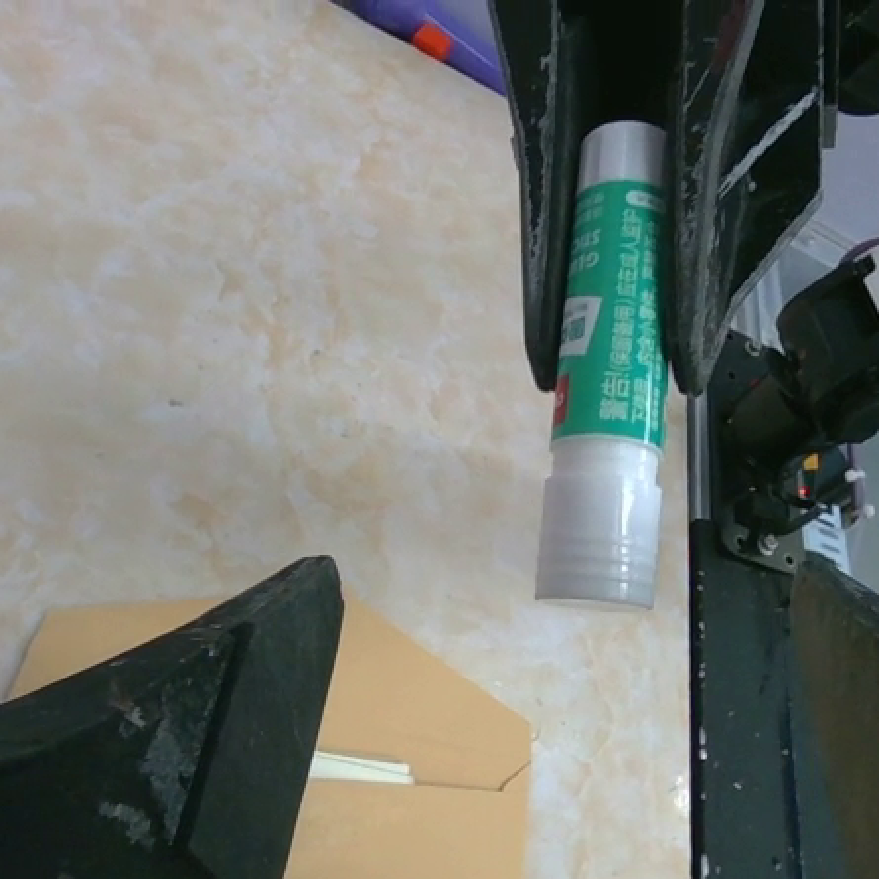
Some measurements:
Q: quick check: the brown envelope seen at (x=401, y=878) left or right of the tool tip
A: Left.
Q: How far does the hand need to go straight ahead to be even with the brown envelope seen at (x=401, y=878) (cm)?
A: 1.9 centimeters.
Q: How far the fingers are from the glue stick seen at (x=599, y=532) (cm)?
A: 1.9 centimeters.
